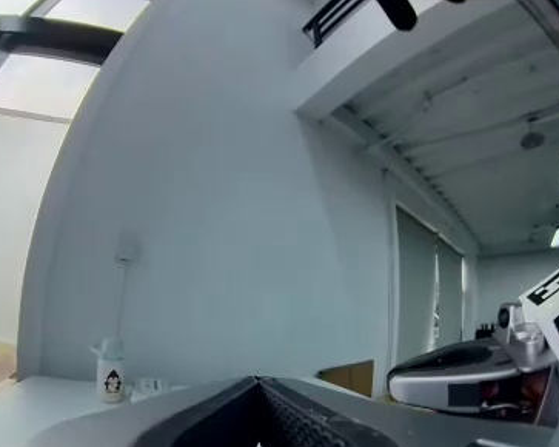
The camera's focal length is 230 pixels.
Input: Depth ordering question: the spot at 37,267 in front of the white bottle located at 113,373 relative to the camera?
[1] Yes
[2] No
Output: 2
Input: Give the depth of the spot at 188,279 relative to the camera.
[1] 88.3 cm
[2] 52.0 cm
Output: 1
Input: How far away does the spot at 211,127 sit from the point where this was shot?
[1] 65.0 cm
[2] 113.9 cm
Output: 2
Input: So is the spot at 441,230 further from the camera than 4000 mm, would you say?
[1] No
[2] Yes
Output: 1
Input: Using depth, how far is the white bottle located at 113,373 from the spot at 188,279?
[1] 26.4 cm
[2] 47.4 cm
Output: 2
